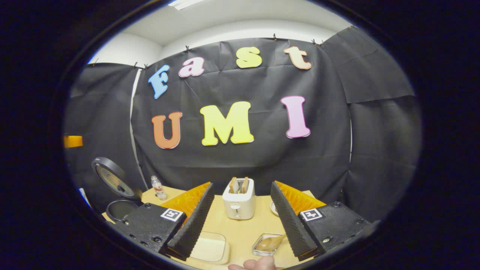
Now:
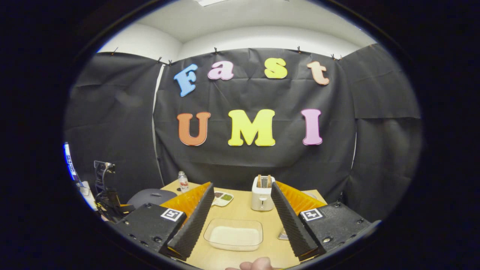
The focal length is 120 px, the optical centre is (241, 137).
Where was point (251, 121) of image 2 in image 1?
[224, 116]
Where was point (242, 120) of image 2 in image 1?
[214, 117]
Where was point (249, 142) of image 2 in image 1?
[224, 140]
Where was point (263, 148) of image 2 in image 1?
[241, 146]
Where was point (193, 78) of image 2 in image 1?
[165, 79]
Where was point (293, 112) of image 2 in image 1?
[272, 102]
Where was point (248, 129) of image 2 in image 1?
[222, 126]
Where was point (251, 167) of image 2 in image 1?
[230, 168]
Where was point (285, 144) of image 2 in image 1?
[266, 139]
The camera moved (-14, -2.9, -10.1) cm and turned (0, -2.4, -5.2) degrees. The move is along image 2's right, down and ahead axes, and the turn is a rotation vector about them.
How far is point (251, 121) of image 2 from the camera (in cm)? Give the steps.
Match in image 1: (224, 116)
Lens distortion: small
Without the rotation = (224, 116) rotated by (0, 2.4, 5.2) degrees = (231, 115)
Shift in x = 231 − 251 = -20 px
Pixels from centre = 231 − 241 = -10 px
Depth = (focal length × move right − pixels from centre × move ahead) ÷ shift = (120 × (-14) − (-10) × (-10.1)) ÷ (-20) = (-1680 − 101) ÷ (-20) = -1781 ÷ (-20) = 89.0 cm
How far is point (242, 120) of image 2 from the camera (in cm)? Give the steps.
Match in image 1: (214, 117)
Lens distortion: small
Without the rotation = (214, 117) rotated by (0, 2.4, 5.2) degrees = (221, 115)
Shift in x = 221 − 242 = -21 px
Pixels from centre = 221 − 241 = -20 px
Depth = (focal length × move right − pixels from centre × move ahead) ÷ shift = (120 × (-14) − (-20) × (-10.1)) ÷ (-21) = (-1680 − 202) ÷ (-21) = -1882 ÷ (-21) = 89.6 cm
